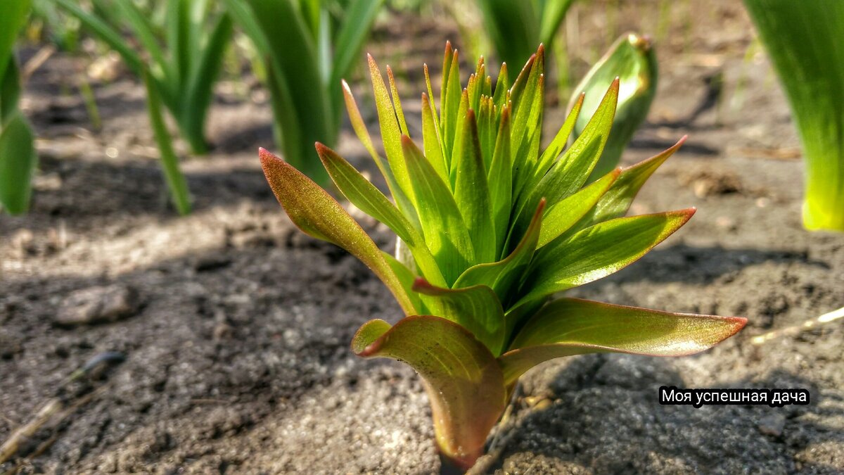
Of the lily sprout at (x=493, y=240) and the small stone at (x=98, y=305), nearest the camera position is the lily sprout.
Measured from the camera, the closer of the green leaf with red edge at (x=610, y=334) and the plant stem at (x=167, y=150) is the green leaf with red edge.
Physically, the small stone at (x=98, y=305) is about 3.0 cm in length.
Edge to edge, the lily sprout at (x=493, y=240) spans 9.9 cm.
